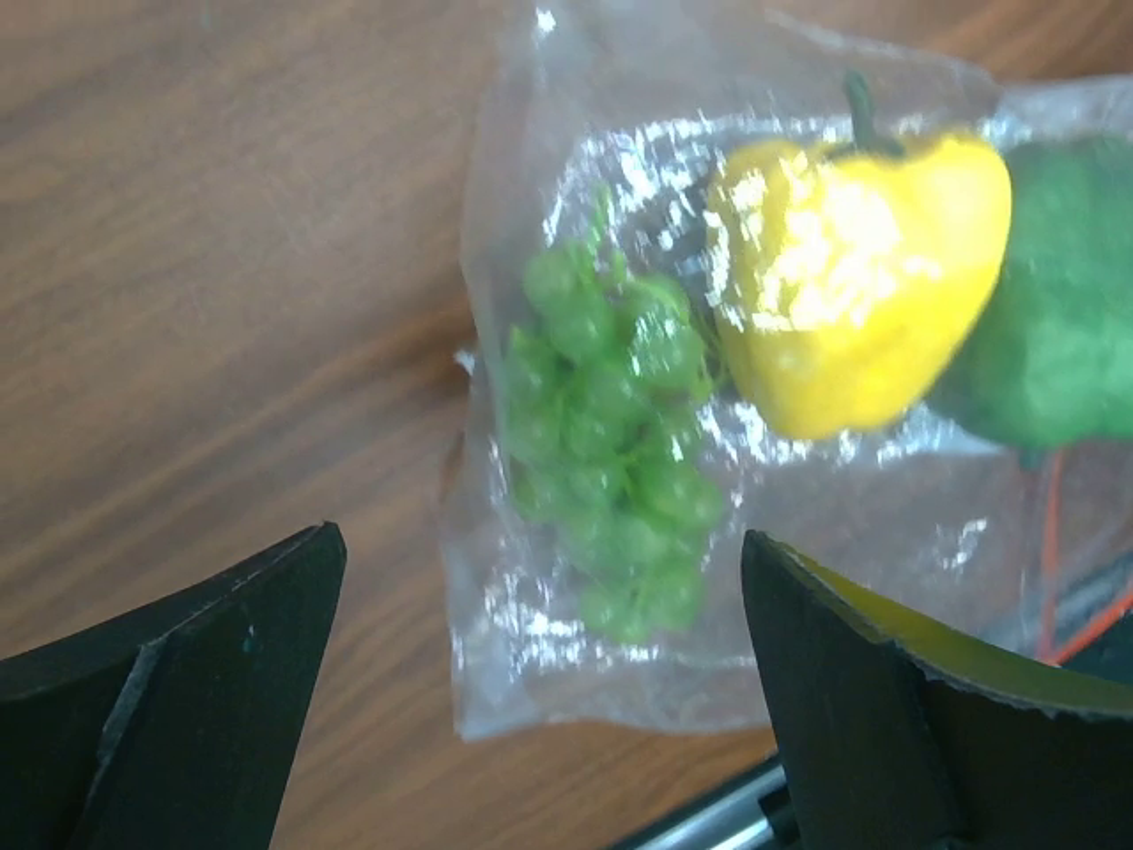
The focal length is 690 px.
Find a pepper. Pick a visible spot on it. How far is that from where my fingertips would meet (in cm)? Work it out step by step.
Where the fingertips would meet: at (539, 544), depth: about 14.8 cm
Pepper: at (855, 252), depth: about 16.6 cm
Ahead = object depth - fingertip depth = 16.6 - 14.8 = 1.8 cm
Right of the fingertips: about 7.6 cm
Down from the fingertips: about -6.8 cm
Straight-line distance = sqrt(ahead^2 + right^2 + down^2) = sqrt(1.8^2 + 7.6^2 + (-6.8)^2) = 10.4 cm
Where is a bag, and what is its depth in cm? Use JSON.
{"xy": [650, 424], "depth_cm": 20.0}
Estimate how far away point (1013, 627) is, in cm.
30.0
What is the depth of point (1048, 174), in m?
0.191
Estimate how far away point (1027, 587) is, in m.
0.295
